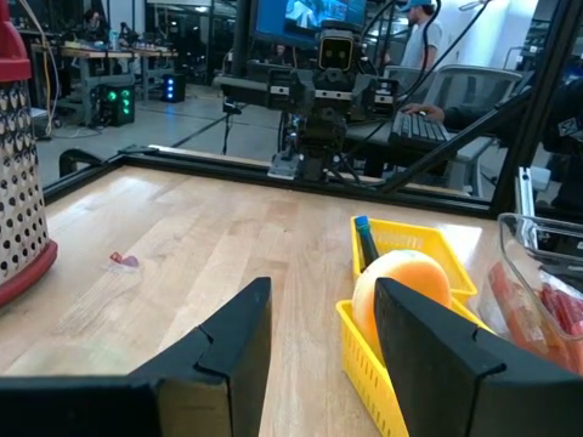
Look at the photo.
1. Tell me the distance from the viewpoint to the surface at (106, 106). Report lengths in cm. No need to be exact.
402
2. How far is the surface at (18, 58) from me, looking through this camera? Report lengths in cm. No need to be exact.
31
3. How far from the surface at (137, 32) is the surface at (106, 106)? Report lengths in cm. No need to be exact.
94
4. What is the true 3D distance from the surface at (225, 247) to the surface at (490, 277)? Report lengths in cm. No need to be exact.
31
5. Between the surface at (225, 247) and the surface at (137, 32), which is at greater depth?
surface at (137, 32)
